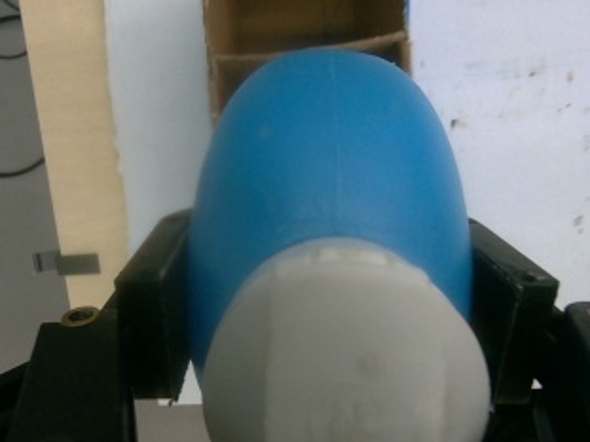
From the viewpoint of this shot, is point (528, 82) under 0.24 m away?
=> No.
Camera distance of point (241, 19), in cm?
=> Around 33.5 cm.
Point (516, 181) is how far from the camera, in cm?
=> Around 37.2 cm.
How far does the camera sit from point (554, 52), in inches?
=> Around 14.0 in.
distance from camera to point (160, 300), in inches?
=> Around 2.8 in.
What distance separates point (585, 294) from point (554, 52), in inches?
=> Around 8.6 in.
